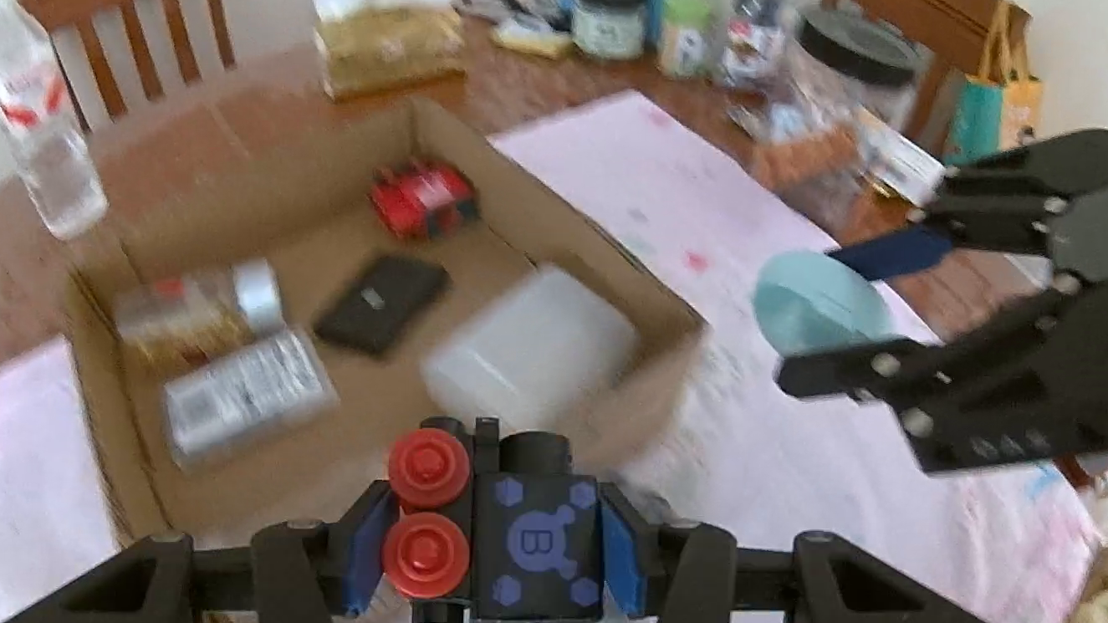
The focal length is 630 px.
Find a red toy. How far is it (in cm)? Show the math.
Position in the image: (424, 196)
Edge pixels: (378, 216), (467, 183)
Size in pixels = sqrt((467 - 378)^2 + (216 - 183)^2) = 95 px
Real size: about 5.8 cm
Distance from the camera = focal length * real size / size in pixels = 630 * 5.8 / 95 = 38.5 cm
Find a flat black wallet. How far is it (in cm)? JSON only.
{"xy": [382, 305], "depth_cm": 33.3}
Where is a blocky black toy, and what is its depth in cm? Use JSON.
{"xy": [541, 539], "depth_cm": 13.3}
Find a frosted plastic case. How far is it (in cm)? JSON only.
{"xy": [528, 347], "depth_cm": 27.5}
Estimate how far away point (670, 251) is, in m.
0.394
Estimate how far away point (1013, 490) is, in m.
0.275
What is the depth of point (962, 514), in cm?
27.1
